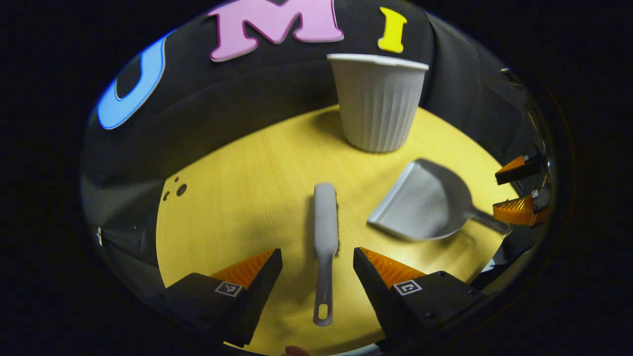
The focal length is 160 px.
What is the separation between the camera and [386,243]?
200mm

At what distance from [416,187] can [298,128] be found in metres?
0.325

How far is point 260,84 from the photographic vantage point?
0.279m

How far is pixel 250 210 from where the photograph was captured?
10.27 inches

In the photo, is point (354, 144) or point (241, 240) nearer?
point (241, 240)

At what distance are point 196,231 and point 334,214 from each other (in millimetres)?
277

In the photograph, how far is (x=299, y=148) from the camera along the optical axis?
13.65 inches

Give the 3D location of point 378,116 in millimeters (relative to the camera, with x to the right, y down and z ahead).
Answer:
(105, -123, 232)

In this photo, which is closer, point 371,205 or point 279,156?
point 371,205

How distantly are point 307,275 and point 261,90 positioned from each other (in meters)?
0.420

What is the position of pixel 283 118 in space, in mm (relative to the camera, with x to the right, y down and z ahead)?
(-94, -202, 413)

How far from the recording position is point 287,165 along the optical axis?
31.8 cm

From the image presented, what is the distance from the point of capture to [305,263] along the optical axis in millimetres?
198

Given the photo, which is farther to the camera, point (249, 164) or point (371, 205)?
point (249, 164)

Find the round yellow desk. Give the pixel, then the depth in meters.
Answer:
[237, 198], 0.279 meters

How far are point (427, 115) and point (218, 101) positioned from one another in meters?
0.628

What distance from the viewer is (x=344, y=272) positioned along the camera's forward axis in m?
0.183

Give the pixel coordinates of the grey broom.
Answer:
(325,232)

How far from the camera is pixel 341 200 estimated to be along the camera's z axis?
0.256m
